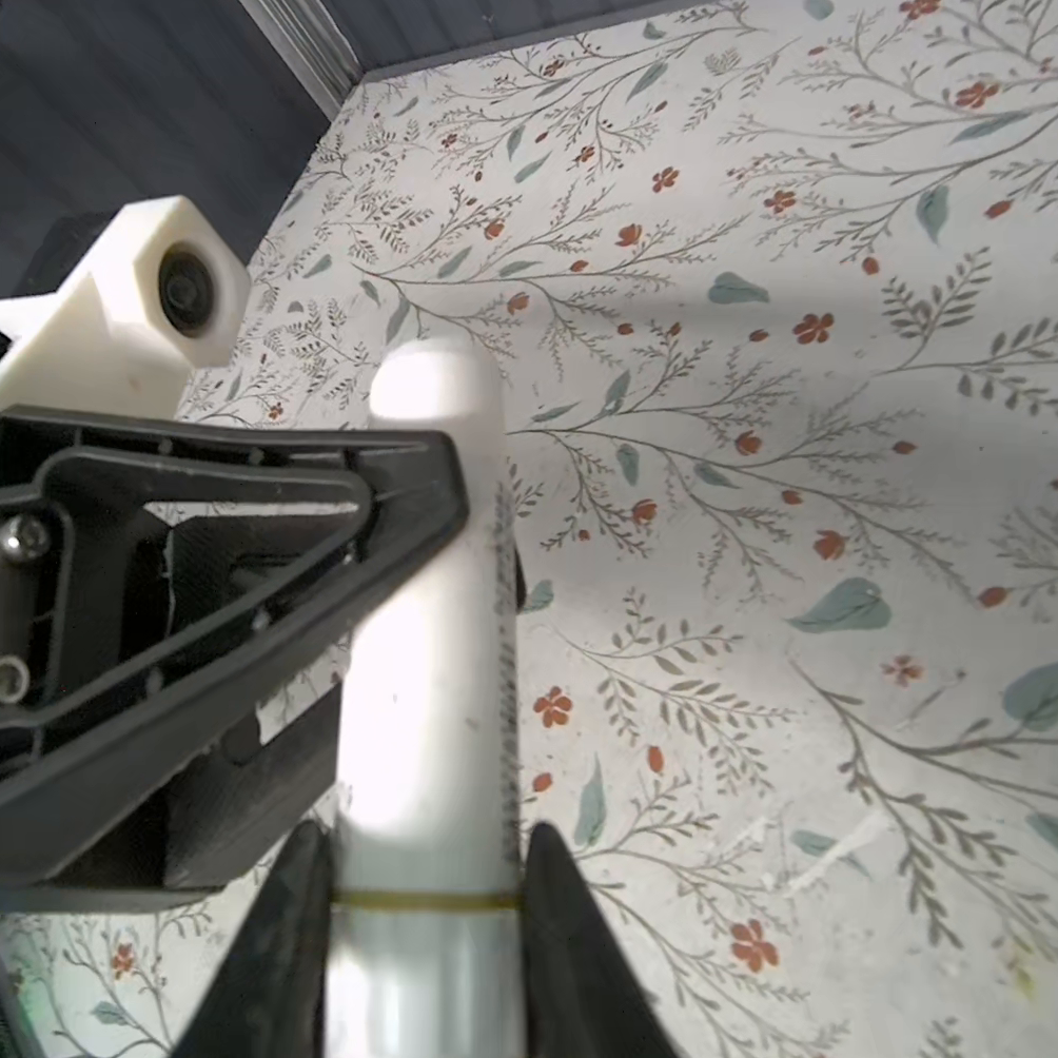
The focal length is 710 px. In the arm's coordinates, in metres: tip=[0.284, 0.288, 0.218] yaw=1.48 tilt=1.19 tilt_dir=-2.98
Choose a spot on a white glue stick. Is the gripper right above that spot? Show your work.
White glue stick: at (426, 1014)
Going straight down, the gripper lands at: (420, 861)
Gap right in the picture ≈ 0.005 m
Gap up in the picture ≈ -0.016 m
Picture right, in the arm's axes = (cos(yaw), sin(yaw)) = (cos(1.48), sin(1.48)) = (0.091, 0.996)
Picture up, in the arm's axes = (-sin(yaw), cos(yaw)) = (-0.996, 0.091)
Move = gap right × picture right + gap up × picture up = 0.005 × (0.091, 0.996) + (-0.016) × (-0.996, 0.091) = (0.016, 0.004) m
Target = tip + move = (0.284, 0.288) + (0.016, 0.004) = (0.300, 0.292) m
Distance to move = √(0.016² + 0.004²) = 0.016 m
Lined up (within 0.02 m)? 0.016 < 0.02, so yes
